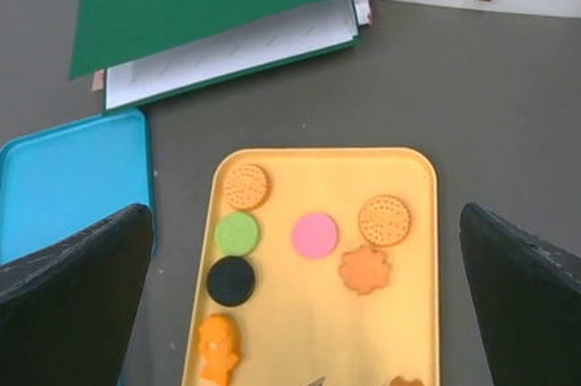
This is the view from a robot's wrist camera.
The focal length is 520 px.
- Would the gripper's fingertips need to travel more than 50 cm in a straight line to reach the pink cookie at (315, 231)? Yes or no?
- no
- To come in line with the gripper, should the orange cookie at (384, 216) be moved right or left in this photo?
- left
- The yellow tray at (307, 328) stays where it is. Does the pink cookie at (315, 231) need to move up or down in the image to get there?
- down
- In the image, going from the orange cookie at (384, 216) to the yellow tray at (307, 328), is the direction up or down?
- down
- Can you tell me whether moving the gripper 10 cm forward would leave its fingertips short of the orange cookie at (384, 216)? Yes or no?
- yes
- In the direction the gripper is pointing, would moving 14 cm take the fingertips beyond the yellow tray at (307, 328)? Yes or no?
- yes
